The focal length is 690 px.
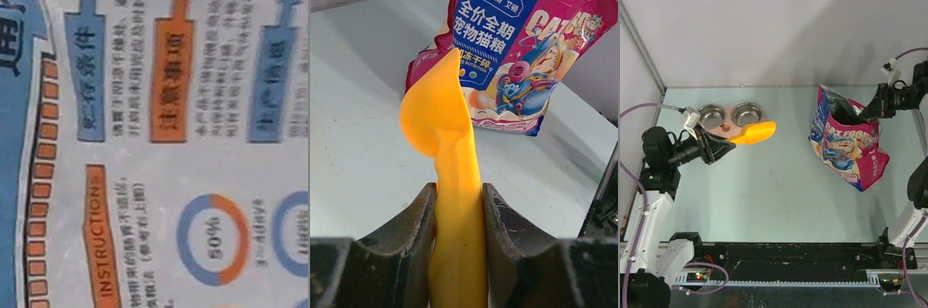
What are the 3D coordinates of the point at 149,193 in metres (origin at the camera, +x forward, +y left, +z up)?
(0.192, 0.002, -0.011)

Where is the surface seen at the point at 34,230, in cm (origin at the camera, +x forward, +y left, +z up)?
(15.6, 2.8, -1.7)

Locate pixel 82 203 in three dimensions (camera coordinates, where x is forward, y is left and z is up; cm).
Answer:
(17.3, 1.8, -1.2)

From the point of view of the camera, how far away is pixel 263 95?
0.724 ft

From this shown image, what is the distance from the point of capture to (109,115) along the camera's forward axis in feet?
0.612

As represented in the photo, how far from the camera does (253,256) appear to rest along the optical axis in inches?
8.32

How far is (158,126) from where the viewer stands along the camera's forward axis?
0.197m

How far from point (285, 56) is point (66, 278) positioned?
0.335 ft

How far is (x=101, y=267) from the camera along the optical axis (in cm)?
17.4

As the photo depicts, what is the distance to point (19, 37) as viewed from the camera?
154mm

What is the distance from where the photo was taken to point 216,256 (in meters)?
0.203

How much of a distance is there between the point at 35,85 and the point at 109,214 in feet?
0.136

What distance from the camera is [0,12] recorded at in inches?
5.96

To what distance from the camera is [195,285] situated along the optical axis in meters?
0.195
